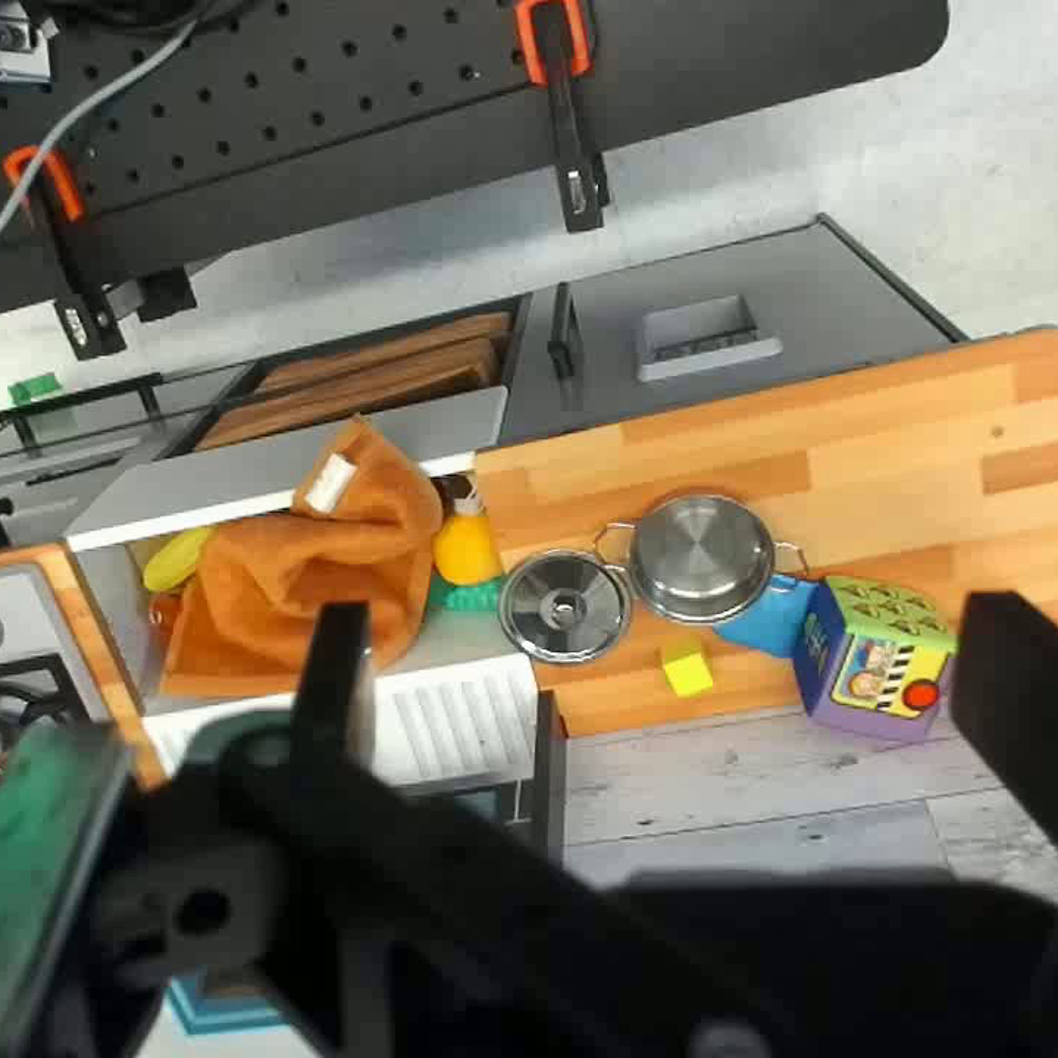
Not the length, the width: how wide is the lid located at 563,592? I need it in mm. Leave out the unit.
88
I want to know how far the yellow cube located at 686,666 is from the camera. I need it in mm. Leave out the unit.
775
